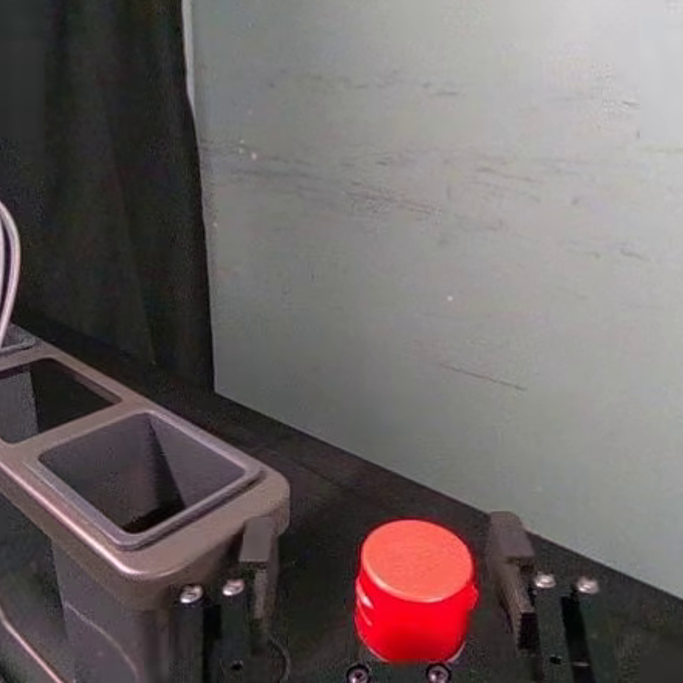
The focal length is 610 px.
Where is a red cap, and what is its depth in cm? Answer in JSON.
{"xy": [415, 592], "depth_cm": 14.6}
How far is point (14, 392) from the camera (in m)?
0.27
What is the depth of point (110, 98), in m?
0.84
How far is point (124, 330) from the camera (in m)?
0.98
